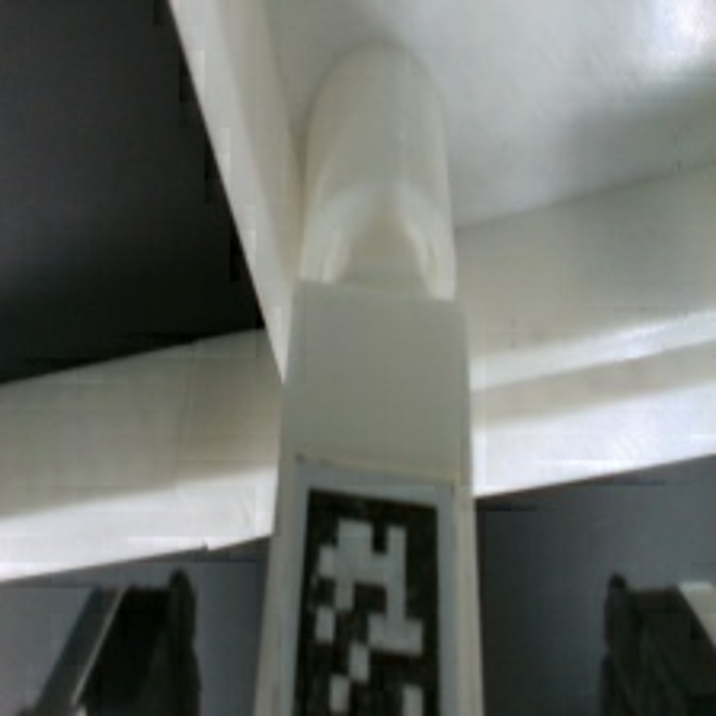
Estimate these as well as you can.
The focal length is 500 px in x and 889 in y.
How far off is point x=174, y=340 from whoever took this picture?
6.2 in
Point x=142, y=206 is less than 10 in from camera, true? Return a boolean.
true
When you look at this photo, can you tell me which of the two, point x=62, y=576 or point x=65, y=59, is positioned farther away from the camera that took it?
point x=62, y=576
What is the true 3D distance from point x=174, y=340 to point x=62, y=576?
4.2 in
